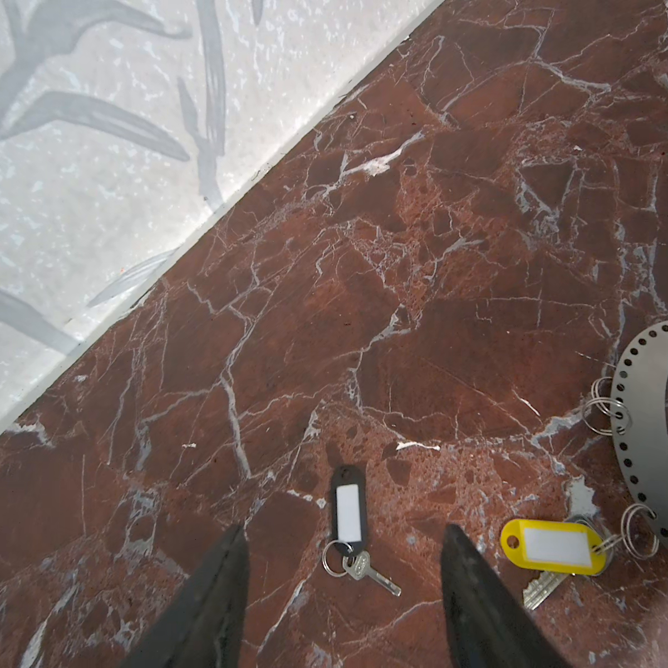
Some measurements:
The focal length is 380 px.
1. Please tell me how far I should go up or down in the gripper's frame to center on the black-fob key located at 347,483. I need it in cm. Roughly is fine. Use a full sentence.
The up/down move of the end effector in its own frame that lines it up with the black-fob key located at 347,483 is 10cm down.
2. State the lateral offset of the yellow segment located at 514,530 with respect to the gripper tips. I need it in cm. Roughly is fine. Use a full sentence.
The lateral move that lines the hand up with the yellow segment located at 514,530 is 10cm to the right.
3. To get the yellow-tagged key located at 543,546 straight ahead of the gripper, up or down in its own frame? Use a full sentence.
In the gripper frame, the vertical direction toward the yellow-tagged key located at 543,546 is down.
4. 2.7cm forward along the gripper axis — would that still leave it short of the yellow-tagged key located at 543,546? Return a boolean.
true
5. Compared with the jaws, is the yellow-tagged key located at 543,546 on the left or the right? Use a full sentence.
In the photo, the yellow-tagged key located at 543,546 is found to the right of the gripper.
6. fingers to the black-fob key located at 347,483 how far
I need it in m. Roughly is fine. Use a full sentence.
The separation between the fingertips and the black-fob key located at 347,483 measures 0.15m.
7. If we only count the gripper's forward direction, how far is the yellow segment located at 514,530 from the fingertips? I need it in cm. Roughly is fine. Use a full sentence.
Looking down the gripper's axis, the fingertips are behind the yellow segment located at 514,530 by 8cm.
